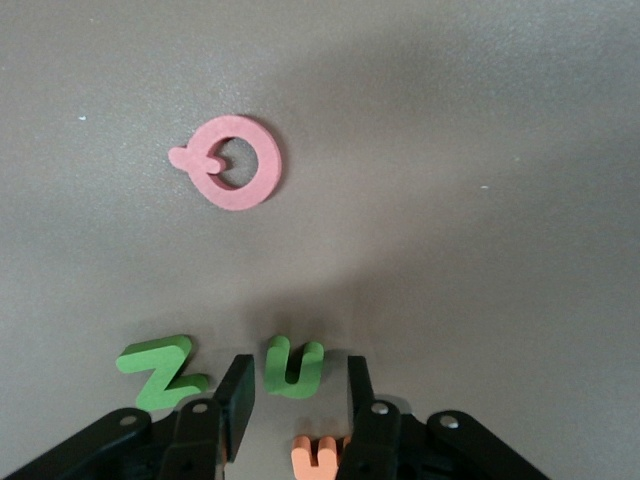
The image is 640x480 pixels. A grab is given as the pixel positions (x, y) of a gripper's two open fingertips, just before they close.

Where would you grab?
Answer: [[240, 353], [346, 376]]

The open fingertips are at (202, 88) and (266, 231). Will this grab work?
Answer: Yes

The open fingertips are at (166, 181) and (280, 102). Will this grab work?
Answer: Yes

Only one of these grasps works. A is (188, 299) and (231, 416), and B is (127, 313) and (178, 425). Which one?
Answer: B

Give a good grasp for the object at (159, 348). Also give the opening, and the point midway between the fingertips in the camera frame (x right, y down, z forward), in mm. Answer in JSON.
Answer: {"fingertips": [[113, 381], [222, 357]], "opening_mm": 54, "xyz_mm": [-69, 55, 169]}

